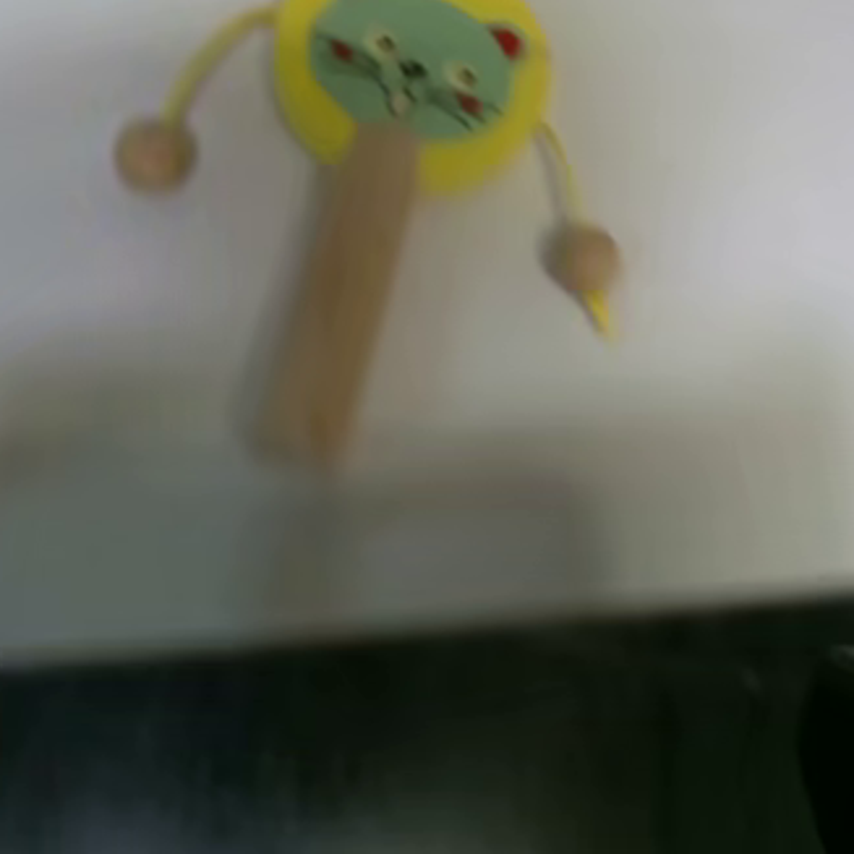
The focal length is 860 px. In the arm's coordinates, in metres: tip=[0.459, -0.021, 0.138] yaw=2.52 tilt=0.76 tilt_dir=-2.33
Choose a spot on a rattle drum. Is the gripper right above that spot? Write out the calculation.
Rattle drum: pixel (359, 202)
Going straight down, the gripper lands at: (368, 644)
Offset right in the image ≈ -0.005 m
Offset up in the image ≈ 0.070 m
Image right, in the arm's axes = (cos(yaw), sin(yaw)) = (cos(2.52), sin(2.52)) = (-0.813, 0.582)
Image up, in the arm's axes = (-sin(yaw), cos(yaw)) = (-0.582, -0.813)
Move = offset right × image right + offset up × image up = -0.005 × (-0.813, 0.582) + 0.070 × (-0.582, -0.813) = (-0.037, -0.060) m
Target = tip + move = (0.459, -0.021) + (-0.037, -0.060) = (0.422, -0.081) m
Distance to move = √((-0.037)² + (-0.060)²) = 0.070 m
Lined up (within 0.02 m)? 0.070 ≥ 0.02, so no
